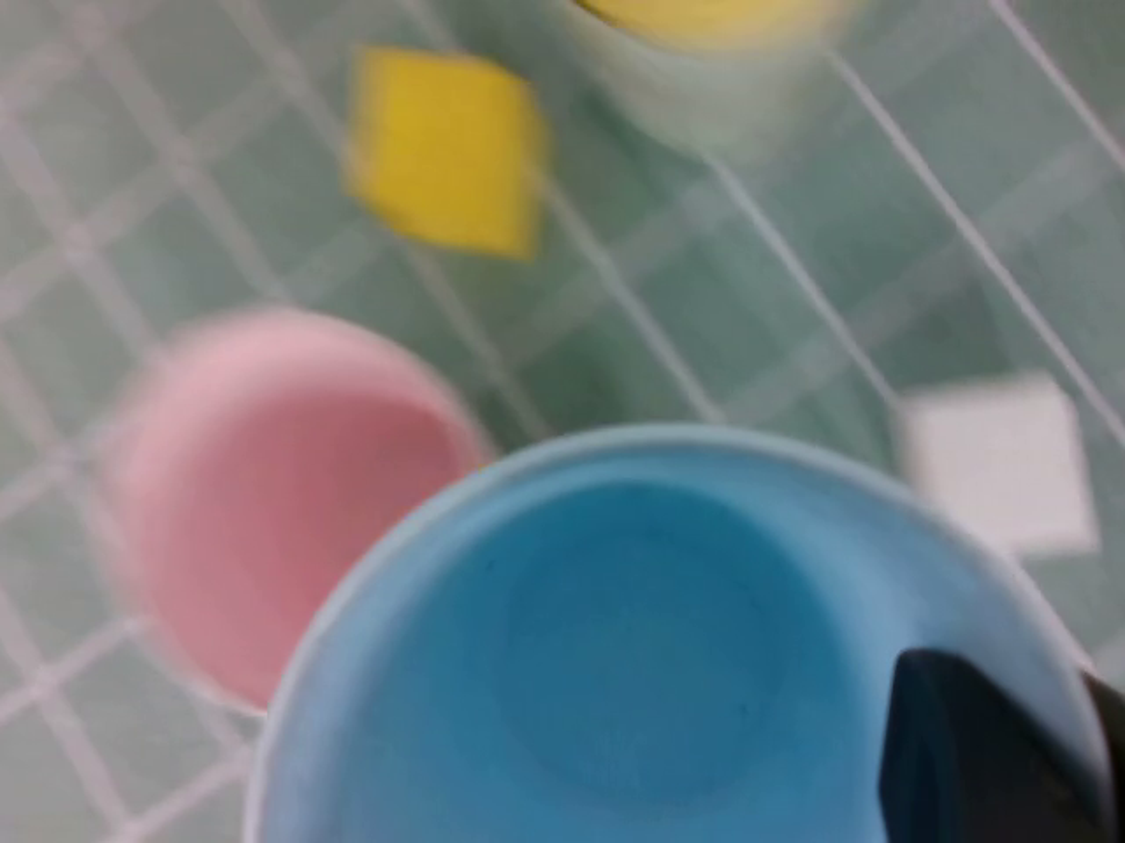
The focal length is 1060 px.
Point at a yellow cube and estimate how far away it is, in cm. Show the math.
Location: (447, 139)
Opposite edges: (436, 243), (457, 57)
Span in pixels = √((457 - 436)² + (243 - 57)²) = 187 px
Actual span ≈ 4.6 cm
Depth = focal length × actual span / span in pixels = 1060 × 4.6 / 187 = 26.1 cm
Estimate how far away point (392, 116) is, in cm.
26.7
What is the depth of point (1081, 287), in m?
0.282
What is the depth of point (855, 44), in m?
0.297
